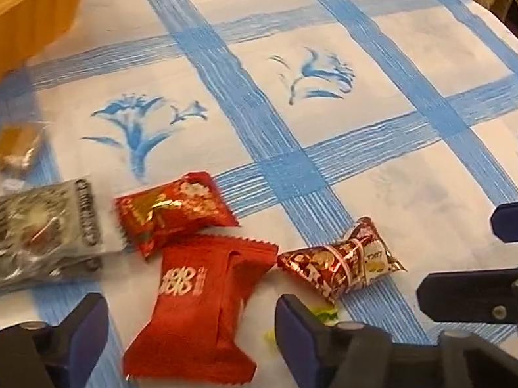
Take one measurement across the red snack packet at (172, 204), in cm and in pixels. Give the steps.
Real size ≈ 2.3 cm
Endpoints: (165, 184), (184, 235)
Apparent size = sqrt((184 - 165)^2 + (235 - 184)^2) = 54 px
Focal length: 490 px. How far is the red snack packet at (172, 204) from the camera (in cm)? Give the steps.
Depth = focal length * real size / apparent size = 490 * 2.3 / 54 = 20.9 cm
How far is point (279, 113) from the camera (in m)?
0.26
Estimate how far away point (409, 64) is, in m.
0.30
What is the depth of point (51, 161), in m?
0.23
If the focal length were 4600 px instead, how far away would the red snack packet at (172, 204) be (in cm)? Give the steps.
Depth = focal length * real size / apparent size = 4600 * 2.3 / 54 = 195.9 cm
